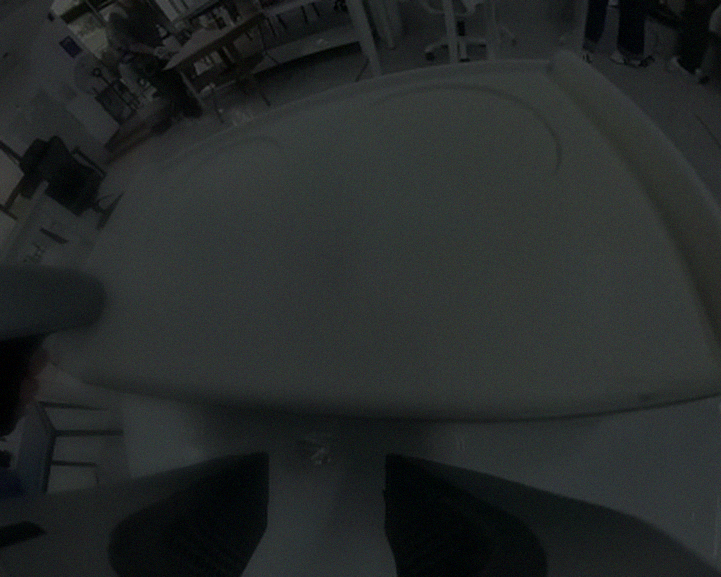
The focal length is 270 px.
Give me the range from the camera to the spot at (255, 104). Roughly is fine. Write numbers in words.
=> Eighty inches
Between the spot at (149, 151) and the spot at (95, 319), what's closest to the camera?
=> The spot at (95, 319)
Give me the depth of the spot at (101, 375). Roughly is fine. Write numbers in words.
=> Three inches
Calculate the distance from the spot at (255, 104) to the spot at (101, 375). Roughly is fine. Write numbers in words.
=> One hundred five inches
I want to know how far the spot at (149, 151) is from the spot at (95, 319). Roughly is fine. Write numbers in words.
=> One hundred forty-eight inches
